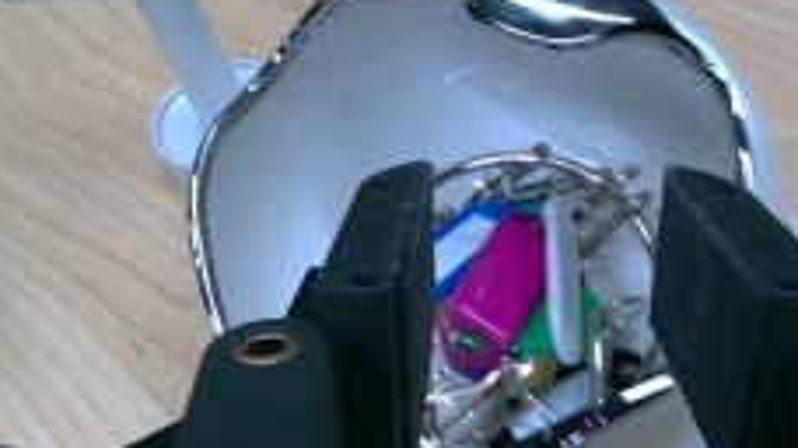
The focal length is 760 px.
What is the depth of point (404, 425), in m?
0.08
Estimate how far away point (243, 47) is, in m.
0.34
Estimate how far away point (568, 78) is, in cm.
20.9
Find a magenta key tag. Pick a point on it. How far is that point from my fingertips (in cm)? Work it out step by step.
Where the fingertips would meet: pixel (545, 247), depth ≈ 11.2 cm
Magenta key tag: pixel (498, 292), depth ≈ 20.1 cm
Ahead = object depth - fingertip depth = 20.1 - 11.2 = 8.9 cm
Right of the fingertips ≈ -0.5 cm
Down from the fingertips ≈ 1.7 cm
Straight-line distance = √(ahead² + right² + down²) = √(8.9² + (-0.5)² + 1.7²) = 9.1 cm
